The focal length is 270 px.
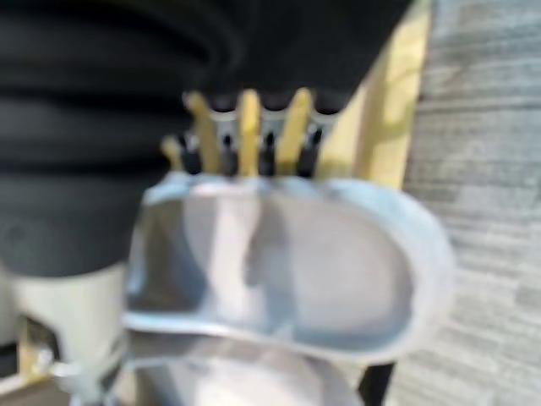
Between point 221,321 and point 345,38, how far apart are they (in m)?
0.164

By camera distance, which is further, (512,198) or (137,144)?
(512,198)

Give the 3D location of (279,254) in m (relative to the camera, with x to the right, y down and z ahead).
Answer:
(0.012, 0.022, 0.149)

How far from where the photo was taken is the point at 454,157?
36.8 centimetres

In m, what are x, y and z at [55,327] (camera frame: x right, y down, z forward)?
(-0.066, 0.037, 0.087)

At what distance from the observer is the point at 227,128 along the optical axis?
126 mm

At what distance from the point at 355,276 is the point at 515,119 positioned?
35.5cm

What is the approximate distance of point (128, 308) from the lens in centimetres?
19.1

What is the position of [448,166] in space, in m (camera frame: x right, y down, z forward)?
(0.264, -0.069, 0.373)

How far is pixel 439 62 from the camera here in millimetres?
373

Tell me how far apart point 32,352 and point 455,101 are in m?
0.484

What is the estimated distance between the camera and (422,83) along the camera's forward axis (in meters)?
0.387

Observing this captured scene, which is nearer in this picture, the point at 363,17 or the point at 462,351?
the point at 363,17

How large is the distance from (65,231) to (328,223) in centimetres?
11.3

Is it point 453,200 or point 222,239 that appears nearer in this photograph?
point 222,239

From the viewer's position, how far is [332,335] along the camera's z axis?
139 mm

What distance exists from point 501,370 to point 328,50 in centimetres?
47.9

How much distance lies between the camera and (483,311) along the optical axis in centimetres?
35.8

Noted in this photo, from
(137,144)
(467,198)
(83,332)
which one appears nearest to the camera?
(137,144)

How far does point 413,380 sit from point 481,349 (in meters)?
0.109

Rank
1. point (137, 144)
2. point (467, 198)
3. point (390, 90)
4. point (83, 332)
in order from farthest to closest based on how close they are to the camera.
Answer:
point (467, 198) > point (390, 90) > point (83, 332) > point (137, 144)

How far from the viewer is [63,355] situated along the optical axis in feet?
0.312

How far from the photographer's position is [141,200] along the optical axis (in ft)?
0.254
